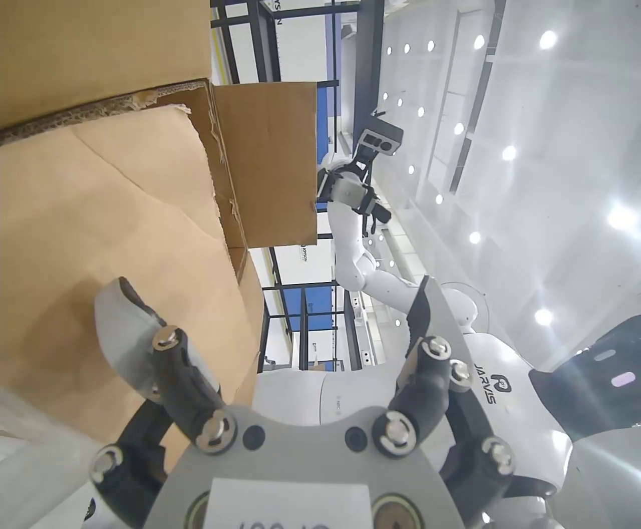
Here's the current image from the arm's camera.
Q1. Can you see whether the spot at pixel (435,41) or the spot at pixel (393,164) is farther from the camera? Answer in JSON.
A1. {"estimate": "spot at pixel (393,164)"}

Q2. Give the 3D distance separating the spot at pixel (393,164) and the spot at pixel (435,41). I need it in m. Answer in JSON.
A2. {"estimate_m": 2.45}

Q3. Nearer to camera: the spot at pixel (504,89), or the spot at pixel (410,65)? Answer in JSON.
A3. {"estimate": "spot at pixel (504,89)"}

